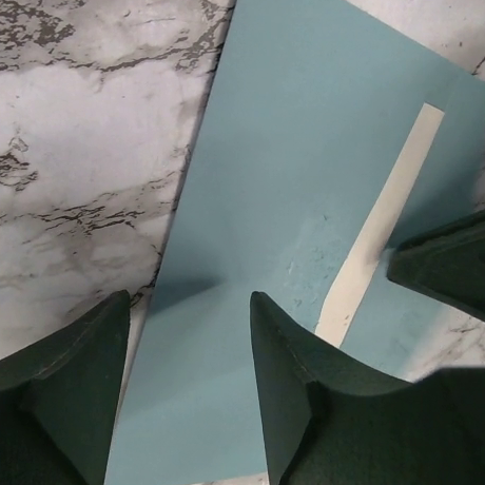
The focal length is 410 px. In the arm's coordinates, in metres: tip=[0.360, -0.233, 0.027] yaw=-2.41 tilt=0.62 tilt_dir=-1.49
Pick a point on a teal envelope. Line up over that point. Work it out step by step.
Teal envelope: pixel (322, 90)
Going straight down, the gripper lands at: (177, 287)
Offset right in the picture ≈ 0.056 m
Offset up in the picture ≈ 0.070 m
Picture right, in the arm's axes = (cos(yaw), sin(yaw)) = (cos(-2.41), sin(-2.41)) = (-0.744, -0.668)
Picture up, in the arm's axes = (-sin(yaw), cos(yaw)) = (0.668, -0.744)
Move = offset right * picture right + offset up * picture up = 0.056 * (-0.744, -0.668) + 0.070 * (0.668, -0.744) = (0.005, -0.089) m
New position = tip + move = (0.360, -0.233) + (0.005, -0.089) = (0.365, -0.322) m
Distance to move = sqrt(0.005^2 + (-0.089)^2) = 0.089 m
Lined up to begin with (within 0.02 m)? 0.089 >= 0.02, so no
